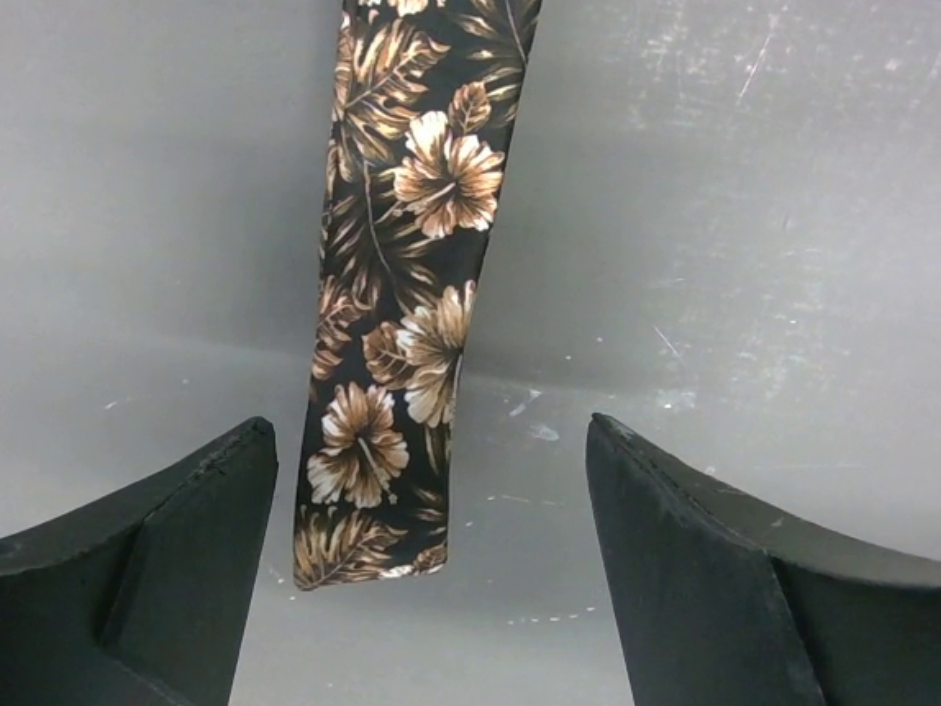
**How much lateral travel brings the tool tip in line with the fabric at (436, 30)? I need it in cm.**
0.1 cm to the right.

